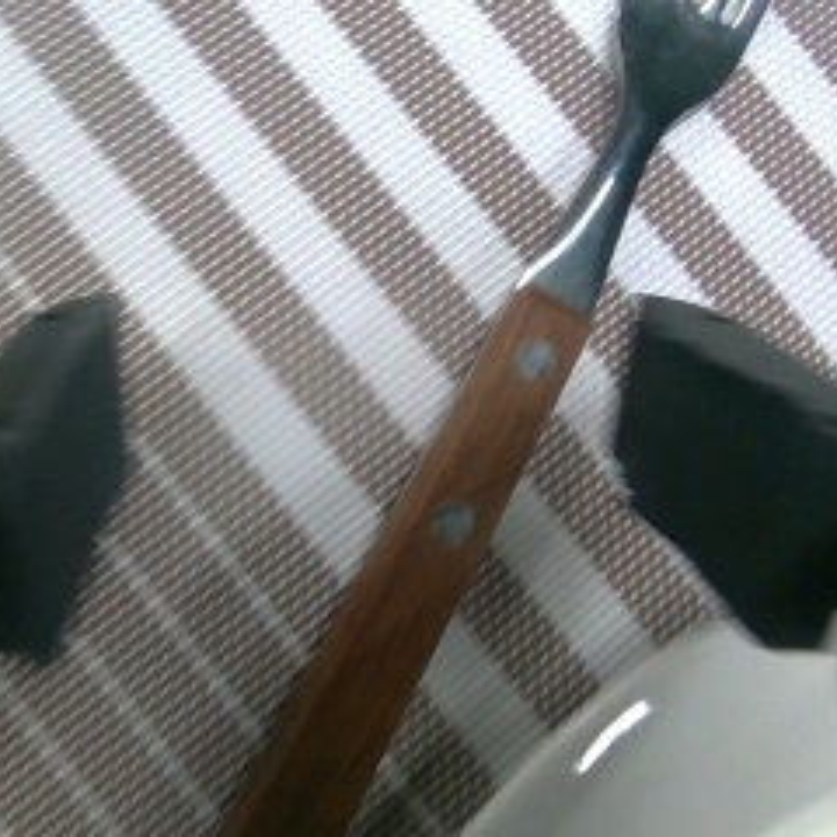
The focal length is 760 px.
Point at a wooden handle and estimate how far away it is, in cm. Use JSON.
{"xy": [305, 786], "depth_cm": 9.6}
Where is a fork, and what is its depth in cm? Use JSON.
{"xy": [685, 36], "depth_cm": 12.4}
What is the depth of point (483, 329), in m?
0.123
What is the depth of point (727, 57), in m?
0.126
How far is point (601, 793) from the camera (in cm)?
11.3
